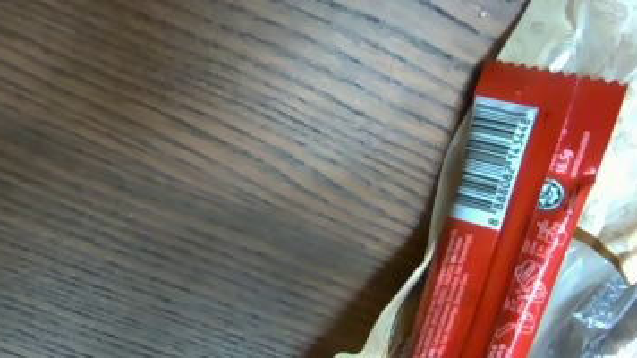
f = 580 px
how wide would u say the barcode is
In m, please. 0.013 m
